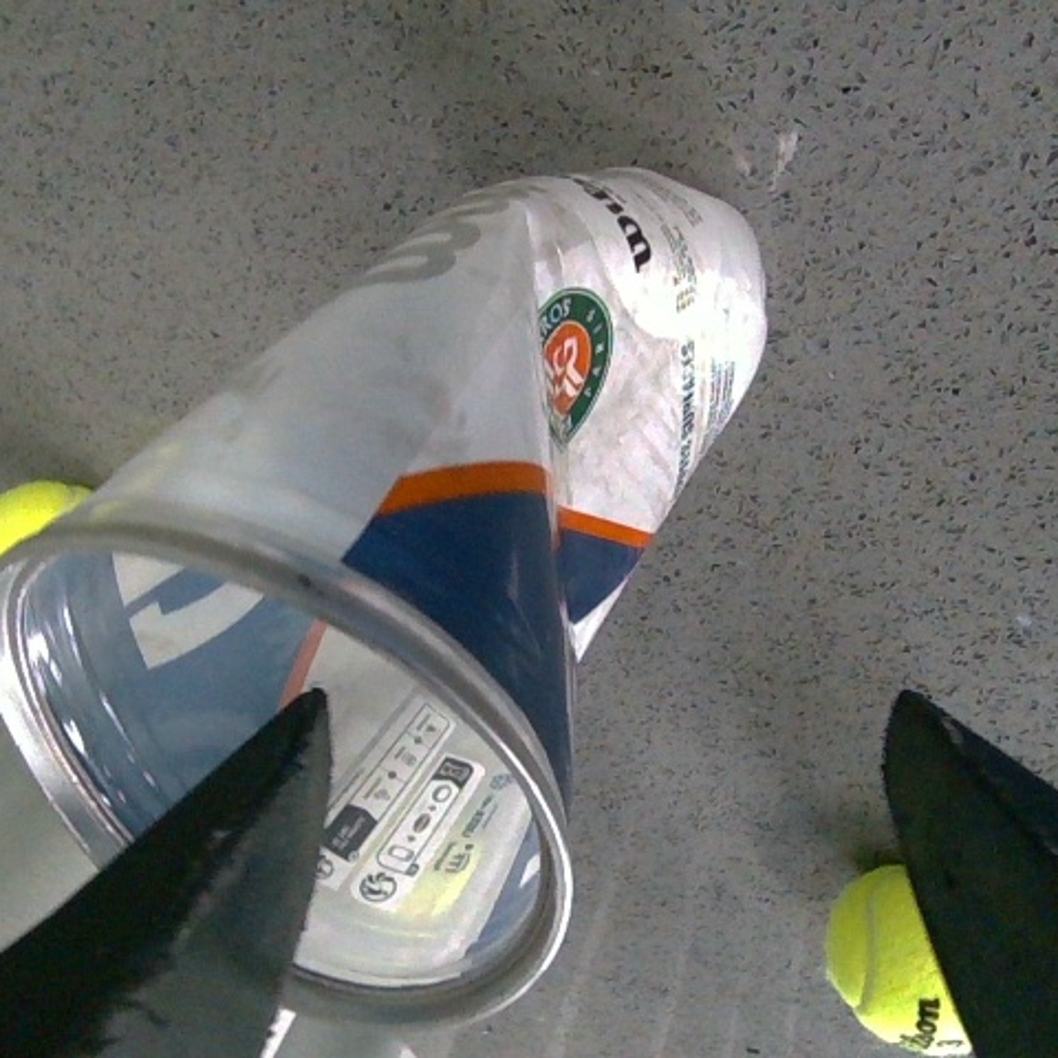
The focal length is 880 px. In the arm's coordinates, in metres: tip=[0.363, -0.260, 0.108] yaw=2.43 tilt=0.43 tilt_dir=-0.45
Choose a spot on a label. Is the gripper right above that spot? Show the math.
Label: pixel (576, 329)
Where the gripper would land: (827, 257)
Offset right in the picture ≈ -0.031 m
Offset up in the picture ≈ 0.015 m, ignoring height (the point only appears below the landing spot because of the viewpoint)
Picture right, in the arm's axes = (cos(yaw), sin(yaw)) = (cos(2.43), sin(2.43)) = (-0.757, 0.653)
Picture up, in the arm's axes = (-sin(yaw), cos(yaw)) = (-0.653, -0.757)
Move = offset right * picture right + offset up * picture up = -0.031 * (-0.757, 0.653) + 0.015 * (-0.653, -0.757) = (0.014, -0.032) m
Goal = tip + move = (0.363, -0.260) + (0.014, -0.032) = (0.377, -0.292) m
Length of the move = sqrt(0.014^2 + (-0.032)^2) = 0.035 m
Lined up (within 0.02 m)? 0.035 >= 0.02, so no
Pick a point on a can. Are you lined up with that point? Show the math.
Can: pixel (419, 486)
Where the gripper would land: (827, 257)
Offset right in the picture ≈ -0.024 m
Offset up in the picture ≈ 0.024 m, ignoring height (the point only appears below the landing spot because of the viewpoint)
Picture right, in the arm's axes = (cos(yaw), sin(yaw)) = (cos(2.43), sin(2.43)) = (-0.757, 0.653)
Picture up, in the arm's axes = (-sin(yaw), cos(yaw)) = (-0.653, -0.757)
Move = offset right * picture right + offset up * picture up = -0.024 * (-0.757, 0.653) + 0.024 * (-0.653, -0.757) = (0.002, -0.034) m
Goal = tip + move = (0.363, -0.260) + (0.002, -0.034) = (0.365, -0.294) m
Length of the move = sqrt(0.002^2 + (-0.034)^2) = 0.034 m
Lined up (within 0.02 m)? 0.034 >= 0.02, so no
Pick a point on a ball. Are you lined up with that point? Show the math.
Ball: pixel (31, 505)
Where the gripper would land: (827, 257)
Offset right in the picture ≈ -0.291 m
Offset up in the picture ≈ -0.133 m
Picture right, in the arm's axes = (cos(yaw), sin(yaw)) = (cos(2.43), sin(2.43)) = (-0.757, 0.653)
Picture up, in the arm's axes = (-sin(yaw), cos(yaw)) = (-0.653, -0.757)
Move = offset right * picture right + offset up * picture up = -0.291 * (-0.757, 0.653) + (-0.133) * (-0.653, -0.757) = (0.307, -0.089) m
Goal = tip + move = (0.363, -0.260) + (0.307, -0.089) = (0.670, -0.349) m
Length of the move = sqrt(0.307^2 + (-0.089)^2) = 0.320 m
Lined up (within 0.02 m)? 0.320 >= 0.02, so no
